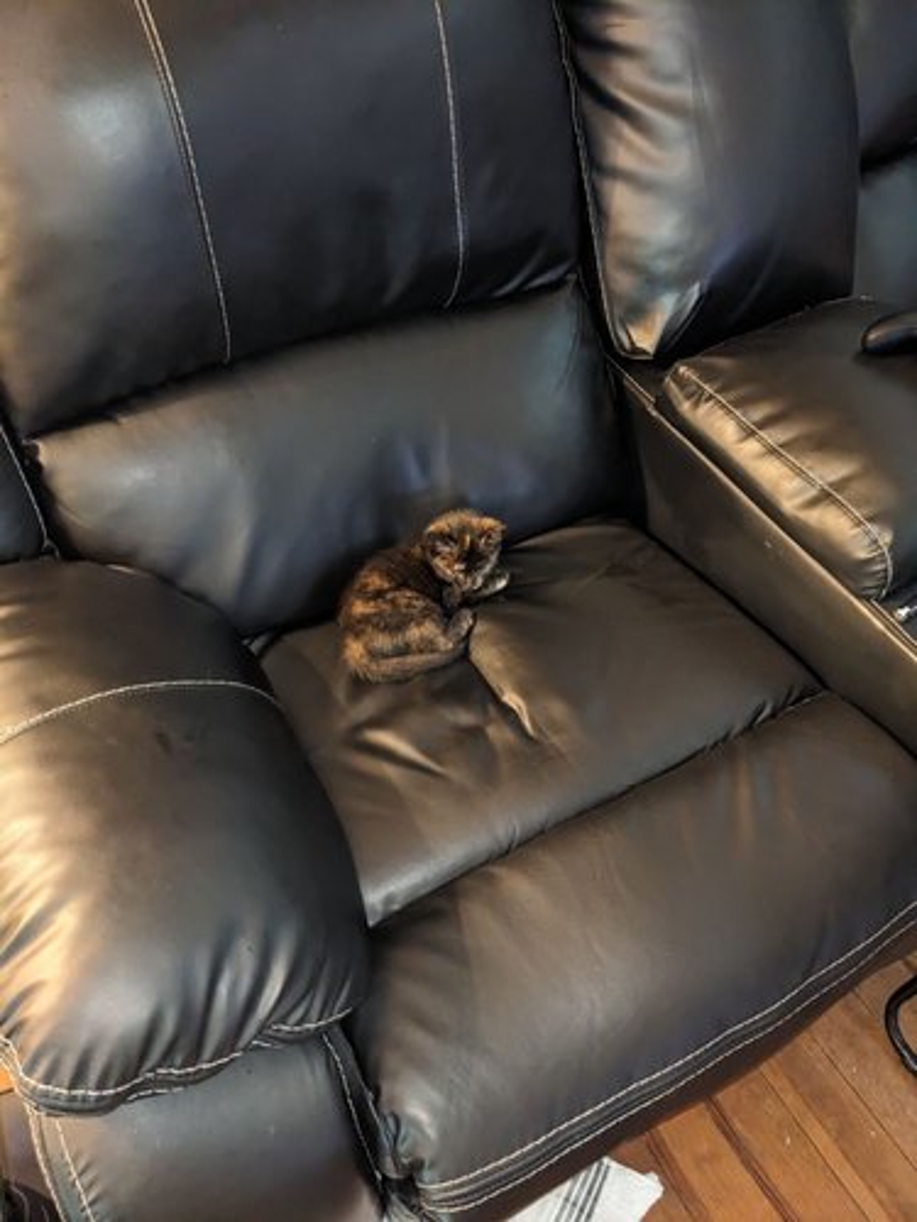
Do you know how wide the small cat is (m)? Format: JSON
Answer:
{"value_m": 0.13}
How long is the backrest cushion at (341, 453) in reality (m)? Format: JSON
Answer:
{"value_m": 0.60}
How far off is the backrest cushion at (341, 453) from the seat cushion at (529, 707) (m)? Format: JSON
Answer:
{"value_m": 0.34}
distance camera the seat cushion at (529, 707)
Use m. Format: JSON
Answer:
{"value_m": 1.66}
